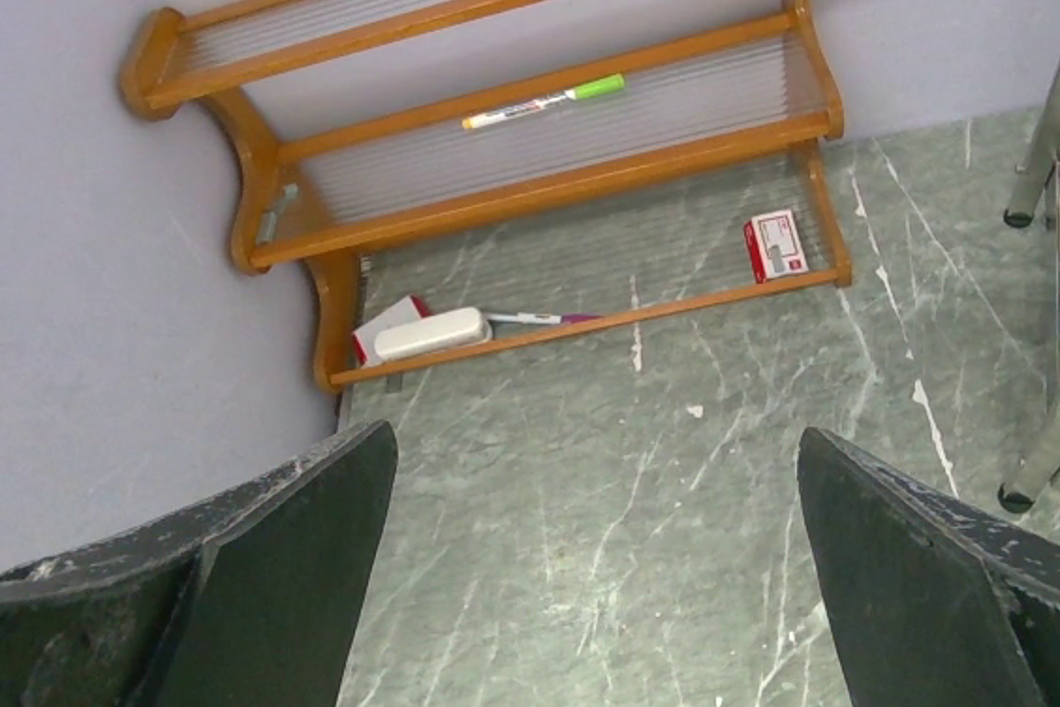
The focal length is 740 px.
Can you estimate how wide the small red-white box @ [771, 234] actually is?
1.8in.
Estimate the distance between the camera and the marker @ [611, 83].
24.3in.
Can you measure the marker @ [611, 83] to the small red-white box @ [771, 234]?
7.6in.
